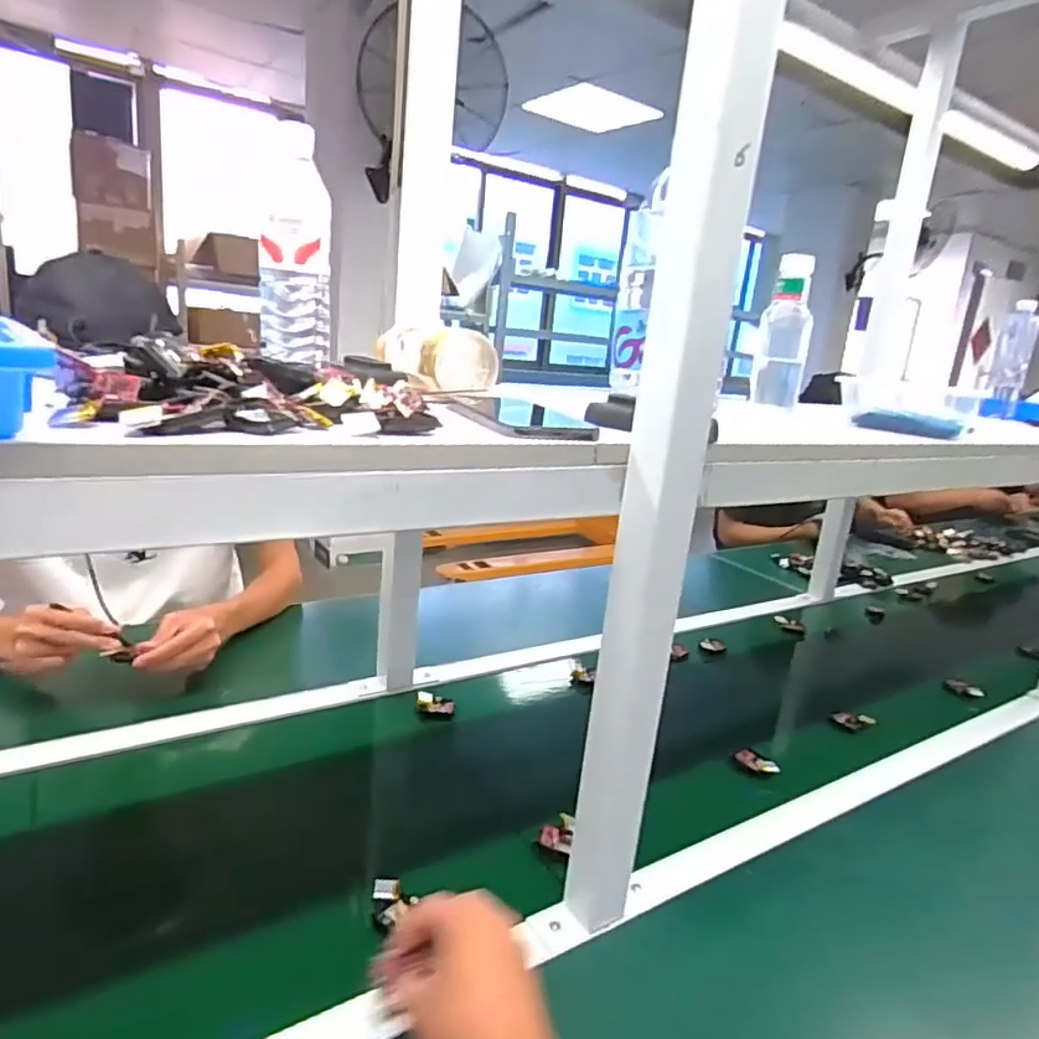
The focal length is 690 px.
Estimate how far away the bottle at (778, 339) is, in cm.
91.3
